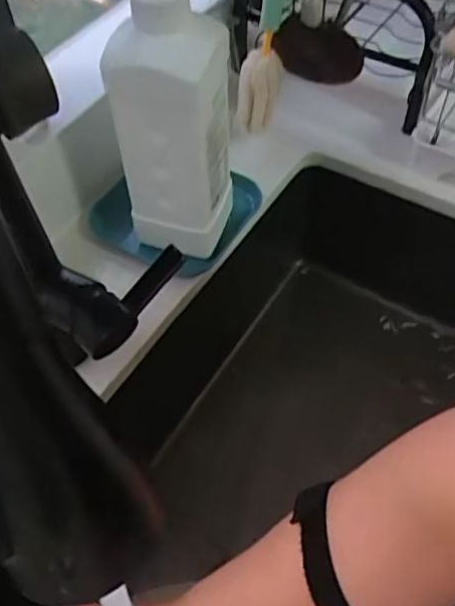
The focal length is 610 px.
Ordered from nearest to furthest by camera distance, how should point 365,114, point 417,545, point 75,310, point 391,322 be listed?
point 417,545 → point 75,310 → point 365,114 → point 391,322

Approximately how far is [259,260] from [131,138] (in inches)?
15.28

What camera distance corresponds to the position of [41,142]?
1.748ft

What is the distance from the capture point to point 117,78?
420mm

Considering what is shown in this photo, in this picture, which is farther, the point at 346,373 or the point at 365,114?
the point at 346,373

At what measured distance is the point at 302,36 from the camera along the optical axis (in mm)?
538

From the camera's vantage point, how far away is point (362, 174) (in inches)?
25.51

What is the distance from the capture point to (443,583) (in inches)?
13.35

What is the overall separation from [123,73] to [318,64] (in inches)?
9.14

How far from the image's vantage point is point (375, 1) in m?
0.65

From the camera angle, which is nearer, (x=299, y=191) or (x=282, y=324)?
(x=299, y=191)

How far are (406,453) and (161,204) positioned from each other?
0.29 metres

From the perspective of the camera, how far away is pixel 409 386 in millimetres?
733

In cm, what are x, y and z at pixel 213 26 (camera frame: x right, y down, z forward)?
(-1.0, -19.6, 42.1)

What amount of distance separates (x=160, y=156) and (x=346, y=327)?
394mm

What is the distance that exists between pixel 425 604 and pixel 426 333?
43.9cm

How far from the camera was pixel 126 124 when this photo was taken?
0.46 m

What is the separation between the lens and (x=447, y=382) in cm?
71.7

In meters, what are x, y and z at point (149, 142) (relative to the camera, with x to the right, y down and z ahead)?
(-0.061, -0.125, 0.466)

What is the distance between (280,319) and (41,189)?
370 millimetres

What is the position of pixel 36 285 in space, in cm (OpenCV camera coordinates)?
(-13.3, -1.2, 41.9)

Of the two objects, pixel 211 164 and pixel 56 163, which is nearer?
pixel 211 164

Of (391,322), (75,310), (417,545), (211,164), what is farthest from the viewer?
(391,322)
